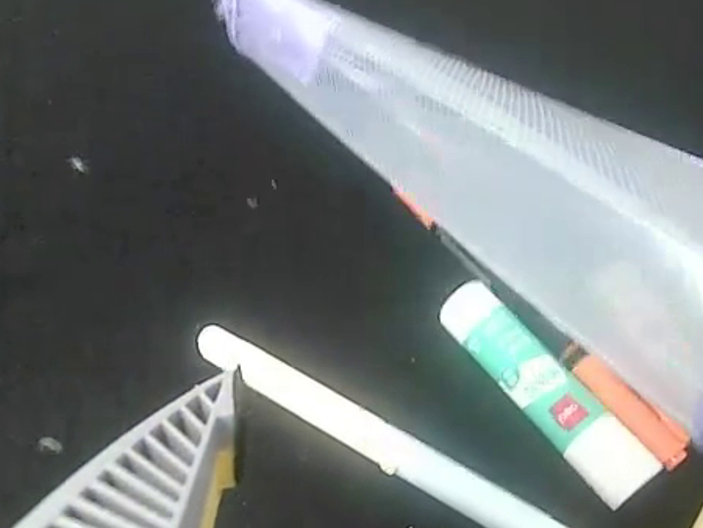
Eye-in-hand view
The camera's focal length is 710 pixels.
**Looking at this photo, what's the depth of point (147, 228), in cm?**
27.7cm

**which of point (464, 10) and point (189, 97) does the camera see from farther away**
point (464, 10)

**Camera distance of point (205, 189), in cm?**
29.1cm

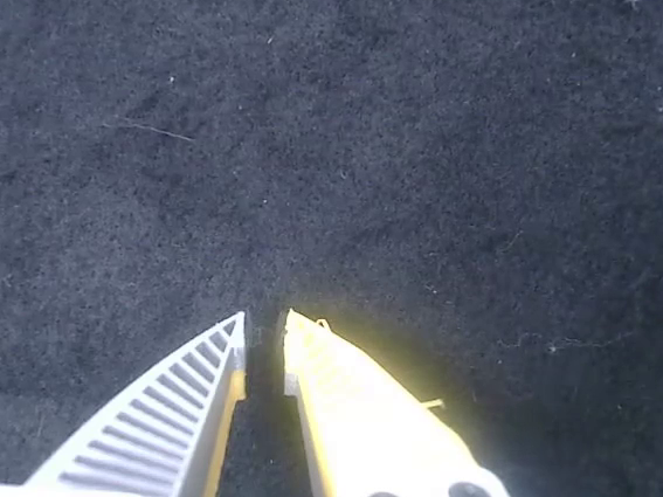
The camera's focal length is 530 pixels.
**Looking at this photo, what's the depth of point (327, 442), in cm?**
8.7cm

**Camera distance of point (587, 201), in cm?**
13.7cm

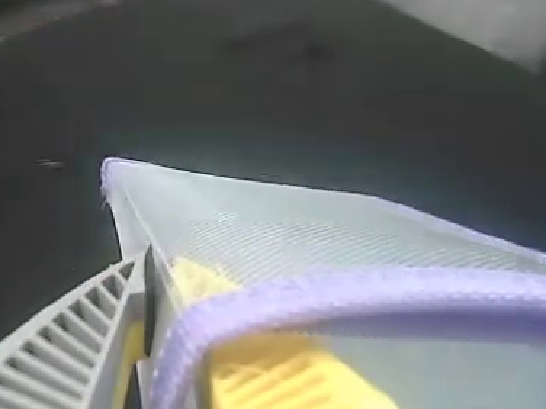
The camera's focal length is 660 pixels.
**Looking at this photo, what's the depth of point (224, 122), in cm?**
45.9cm

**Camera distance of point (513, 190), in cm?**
42.5cm

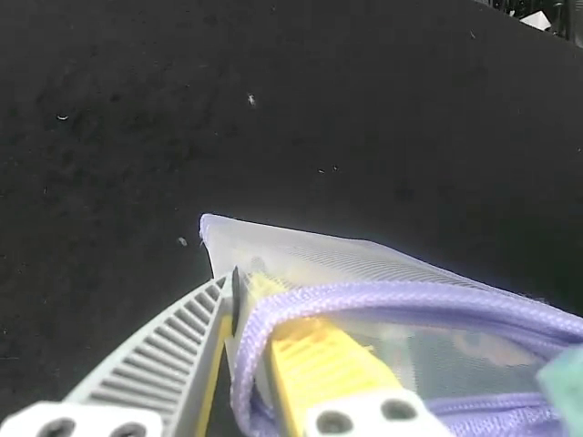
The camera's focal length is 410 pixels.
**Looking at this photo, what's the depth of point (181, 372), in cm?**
8.6cm

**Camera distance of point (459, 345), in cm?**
15.1cm

